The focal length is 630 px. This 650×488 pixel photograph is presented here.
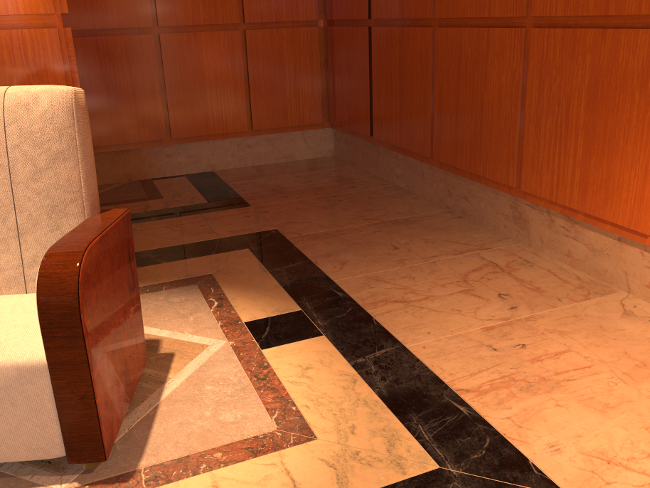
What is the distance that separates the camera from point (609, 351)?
7.12 ft

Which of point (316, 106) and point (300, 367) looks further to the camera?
point (316, 106)

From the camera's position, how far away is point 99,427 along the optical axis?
165 centimetres

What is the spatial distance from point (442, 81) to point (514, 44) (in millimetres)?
644

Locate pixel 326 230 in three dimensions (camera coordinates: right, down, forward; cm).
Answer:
(1, -7, 348)

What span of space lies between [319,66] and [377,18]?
96cm

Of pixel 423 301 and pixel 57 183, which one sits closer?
pixel 57 183

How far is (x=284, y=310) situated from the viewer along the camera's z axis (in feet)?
8.44

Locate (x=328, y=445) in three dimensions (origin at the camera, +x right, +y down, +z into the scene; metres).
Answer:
(0.01, 0.56, 1.77)

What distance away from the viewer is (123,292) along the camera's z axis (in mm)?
1903

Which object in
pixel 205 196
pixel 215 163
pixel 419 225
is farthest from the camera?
pixel 215 163

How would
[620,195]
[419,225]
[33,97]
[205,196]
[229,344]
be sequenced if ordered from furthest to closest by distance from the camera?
1. [205,196]
2. [419,225]
3. [620,195]
4. [229,344]
5. [33,97]

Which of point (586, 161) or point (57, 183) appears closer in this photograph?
point (57, 183)

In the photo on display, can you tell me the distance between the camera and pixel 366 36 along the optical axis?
4273 mm

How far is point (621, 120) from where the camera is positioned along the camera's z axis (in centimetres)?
241

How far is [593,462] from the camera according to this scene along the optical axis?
166 cm

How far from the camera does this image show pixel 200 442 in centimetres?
181

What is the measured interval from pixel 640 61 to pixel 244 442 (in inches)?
75.4

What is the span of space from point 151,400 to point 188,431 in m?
0.22

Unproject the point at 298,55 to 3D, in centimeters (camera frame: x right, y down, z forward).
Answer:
(-21, -147, 487)

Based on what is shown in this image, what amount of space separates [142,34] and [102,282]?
3222 millimetres

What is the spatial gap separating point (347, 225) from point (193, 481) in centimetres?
209

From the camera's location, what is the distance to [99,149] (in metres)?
4.56
